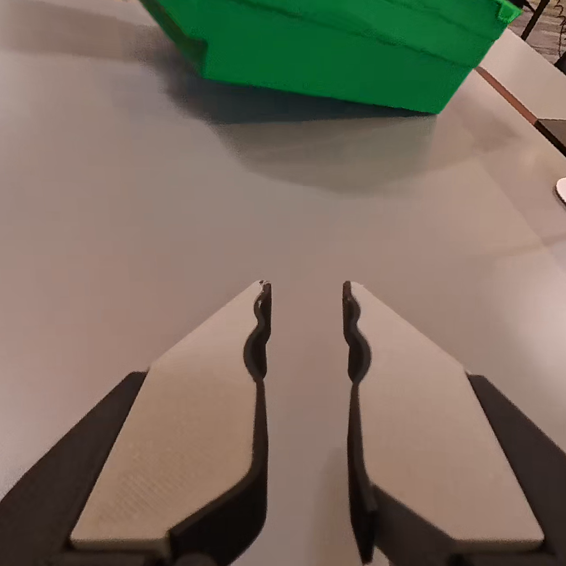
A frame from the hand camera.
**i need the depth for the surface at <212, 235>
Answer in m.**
0.282 m.

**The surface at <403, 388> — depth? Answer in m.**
0.087 m.

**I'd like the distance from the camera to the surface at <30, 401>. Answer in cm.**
19.1 cm.

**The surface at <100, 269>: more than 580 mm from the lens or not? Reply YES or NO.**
NO.

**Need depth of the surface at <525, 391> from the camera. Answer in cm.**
24.8 cm.

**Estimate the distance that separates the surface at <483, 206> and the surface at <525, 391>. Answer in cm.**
17.8 cm.

